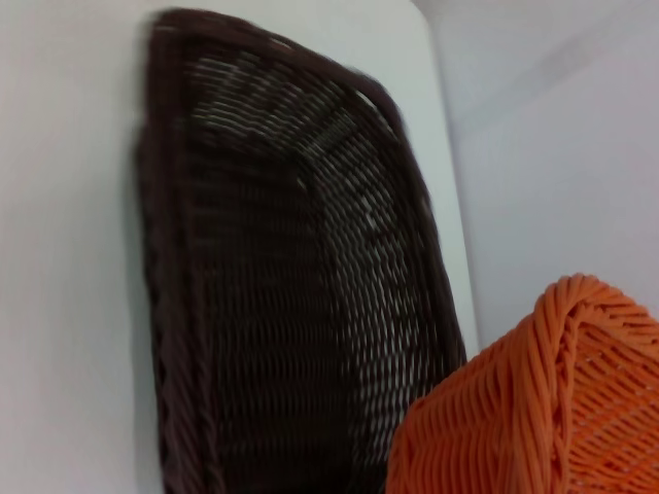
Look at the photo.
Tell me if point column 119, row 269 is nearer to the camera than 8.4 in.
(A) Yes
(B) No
(B) No

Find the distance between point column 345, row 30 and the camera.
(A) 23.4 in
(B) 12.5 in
(A) 23.4 in

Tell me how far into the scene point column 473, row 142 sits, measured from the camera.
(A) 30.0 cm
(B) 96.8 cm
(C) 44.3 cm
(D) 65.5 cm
(D) 65.5 cm

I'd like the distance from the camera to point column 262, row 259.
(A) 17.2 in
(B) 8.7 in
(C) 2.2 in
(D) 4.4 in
(A) 17.2 in

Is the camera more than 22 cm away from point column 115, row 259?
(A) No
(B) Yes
(B) Yes

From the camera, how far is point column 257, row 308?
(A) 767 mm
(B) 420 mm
(B) 420 mm

